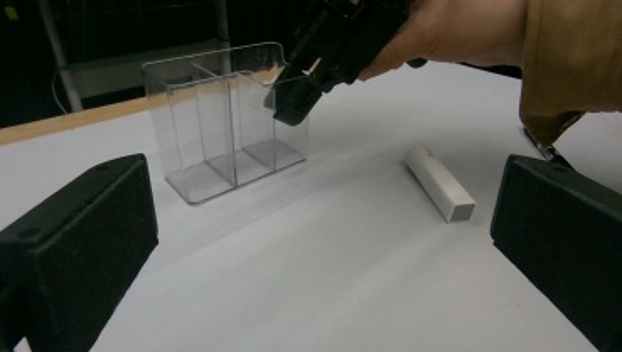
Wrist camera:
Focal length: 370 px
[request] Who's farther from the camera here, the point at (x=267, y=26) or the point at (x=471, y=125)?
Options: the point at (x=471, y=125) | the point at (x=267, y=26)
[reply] the point at (x=267, y=26)
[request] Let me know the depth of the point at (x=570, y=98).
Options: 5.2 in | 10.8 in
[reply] 10.8 in
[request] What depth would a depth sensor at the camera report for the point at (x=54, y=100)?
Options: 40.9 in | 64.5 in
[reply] 64.5 in
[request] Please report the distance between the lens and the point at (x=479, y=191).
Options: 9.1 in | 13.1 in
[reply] 13.1 in
